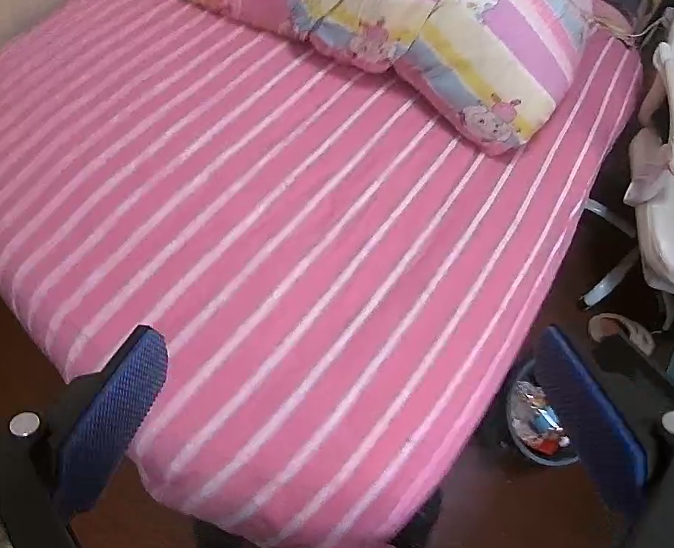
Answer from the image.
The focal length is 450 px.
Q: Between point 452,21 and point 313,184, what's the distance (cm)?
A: 39.1 cm
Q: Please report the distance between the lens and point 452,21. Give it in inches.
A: 27.1 in
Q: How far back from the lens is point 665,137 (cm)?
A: 95.5 cm
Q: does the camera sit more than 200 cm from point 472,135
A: no
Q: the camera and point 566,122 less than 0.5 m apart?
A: no
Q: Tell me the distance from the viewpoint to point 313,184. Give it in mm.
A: 809 mm
